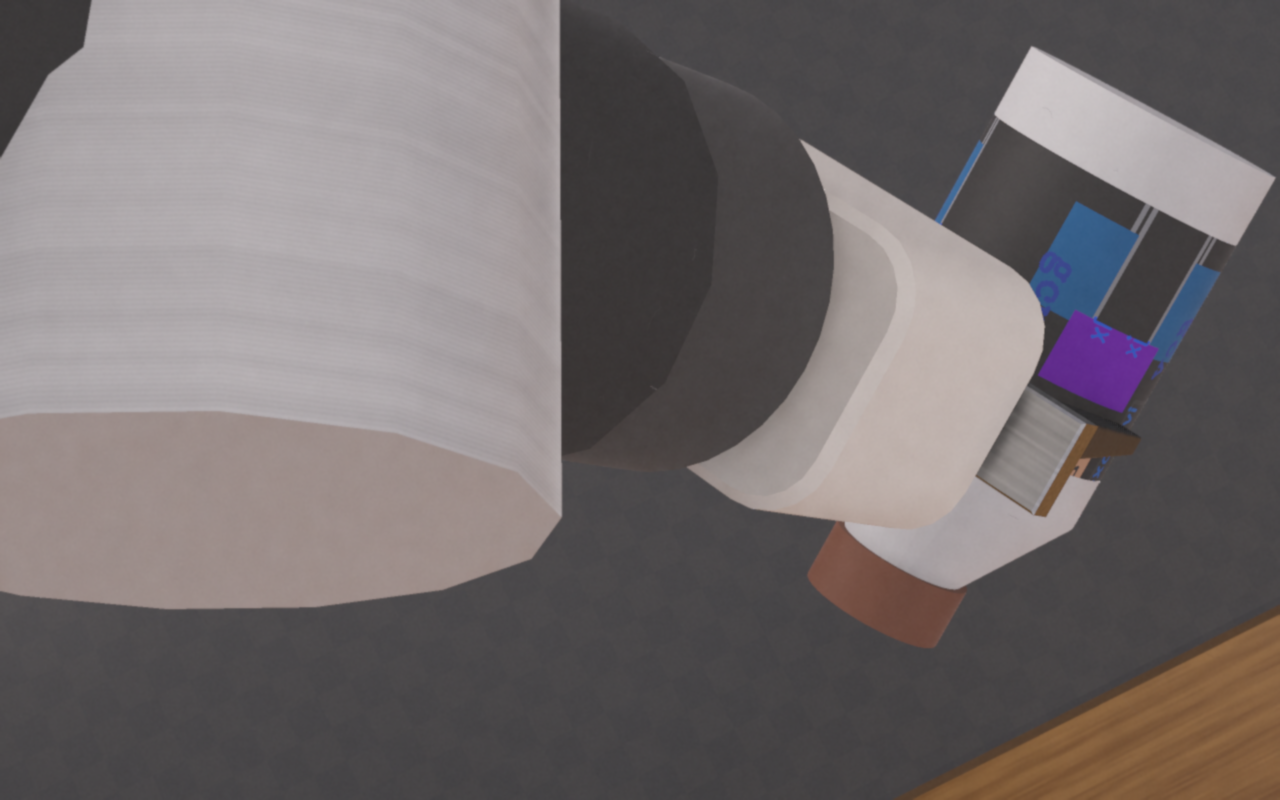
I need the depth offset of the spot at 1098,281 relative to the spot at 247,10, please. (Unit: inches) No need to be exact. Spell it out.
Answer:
eight inches
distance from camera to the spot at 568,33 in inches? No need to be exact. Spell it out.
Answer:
fifteen inches
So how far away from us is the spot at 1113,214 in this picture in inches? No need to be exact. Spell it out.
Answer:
twenty-one inches
